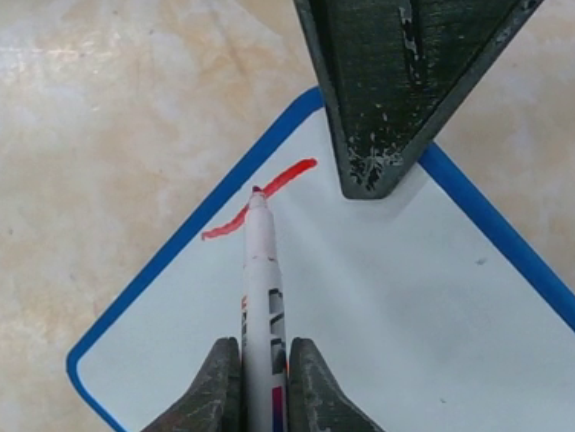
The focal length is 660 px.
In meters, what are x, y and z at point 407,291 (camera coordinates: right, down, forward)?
(0.037, 0.024, 0.203)

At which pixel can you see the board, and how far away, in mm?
(468, 346), 206 mm

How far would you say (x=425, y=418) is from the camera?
0.23 meters

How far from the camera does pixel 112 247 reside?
34.3cm

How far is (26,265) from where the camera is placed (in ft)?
1.11

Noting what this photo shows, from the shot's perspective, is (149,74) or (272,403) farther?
(149,74)

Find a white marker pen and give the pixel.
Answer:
[259, 278]

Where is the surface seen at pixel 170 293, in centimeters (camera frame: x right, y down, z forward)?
(-4.5, 3.0, 25.2)

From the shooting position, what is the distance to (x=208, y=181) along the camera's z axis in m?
0.35

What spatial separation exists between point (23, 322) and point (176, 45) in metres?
0.17

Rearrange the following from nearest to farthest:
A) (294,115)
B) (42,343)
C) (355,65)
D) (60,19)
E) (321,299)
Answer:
(355,65) → (294,115) → (321,299) → (42,343) → (60,19)

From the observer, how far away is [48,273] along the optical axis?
338 mm

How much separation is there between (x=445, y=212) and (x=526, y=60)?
0.780ft

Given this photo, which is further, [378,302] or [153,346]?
[153,346]

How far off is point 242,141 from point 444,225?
190 mm

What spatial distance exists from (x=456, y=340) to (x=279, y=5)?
233 millimetres

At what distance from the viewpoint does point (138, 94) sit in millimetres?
355

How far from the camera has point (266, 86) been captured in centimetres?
36.4

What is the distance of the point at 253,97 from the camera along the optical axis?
0.36 meters
